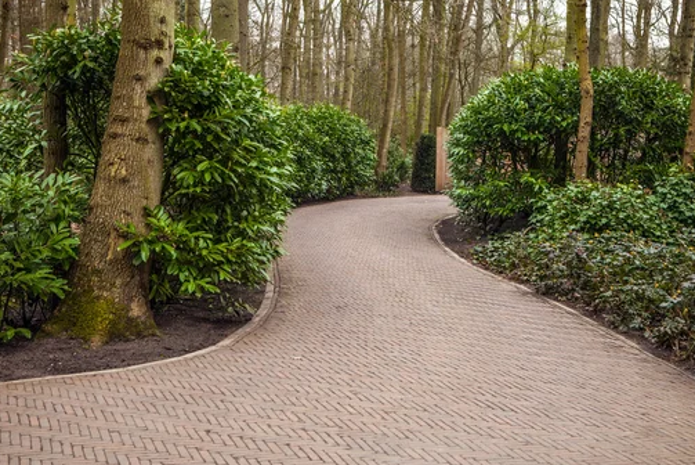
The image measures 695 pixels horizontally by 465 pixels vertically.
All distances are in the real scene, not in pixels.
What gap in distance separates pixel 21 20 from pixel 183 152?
18.2 ft

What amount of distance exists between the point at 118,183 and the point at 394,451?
4.48m

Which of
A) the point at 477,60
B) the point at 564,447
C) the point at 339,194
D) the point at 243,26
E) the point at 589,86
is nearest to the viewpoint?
the point at 564,447

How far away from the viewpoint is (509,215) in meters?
15.9

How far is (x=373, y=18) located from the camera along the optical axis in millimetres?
41337

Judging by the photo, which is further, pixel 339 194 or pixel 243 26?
pixel 339 194

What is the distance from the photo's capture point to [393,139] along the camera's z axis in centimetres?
3368

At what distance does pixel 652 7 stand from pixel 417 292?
88.5ft

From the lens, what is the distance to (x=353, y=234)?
1653cm

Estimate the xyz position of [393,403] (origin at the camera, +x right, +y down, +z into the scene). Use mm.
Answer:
(398, 1492, 6559)

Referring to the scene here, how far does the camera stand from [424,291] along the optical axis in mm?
11324

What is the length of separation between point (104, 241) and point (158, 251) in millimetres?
607

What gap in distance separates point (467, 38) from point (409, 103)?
2080 cm

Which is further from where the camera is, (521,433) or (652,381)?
(652,381)

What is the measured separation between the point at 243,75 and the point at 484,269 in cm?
608

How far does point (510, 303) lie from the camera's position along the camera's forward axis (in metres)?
10.9

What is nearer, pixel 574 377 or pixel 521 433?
pixel 521 433

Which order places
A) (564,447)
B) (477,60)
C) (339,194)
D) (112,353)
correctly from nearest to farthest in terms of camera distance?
(564,447) → (112,353) → (339,194) → (477,60)

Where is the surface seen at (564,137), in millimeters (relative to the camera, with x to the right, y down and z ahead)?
(4662, -2035, 16112)

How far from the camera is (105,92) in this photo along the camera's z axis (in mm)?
9409

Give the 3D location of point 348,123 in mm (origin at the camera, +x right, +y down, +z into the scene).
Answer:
(45, -3606, 24835)

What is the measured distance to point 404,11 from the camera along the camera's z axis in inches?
840

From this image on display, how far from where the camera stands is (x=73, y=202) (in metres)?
8.38
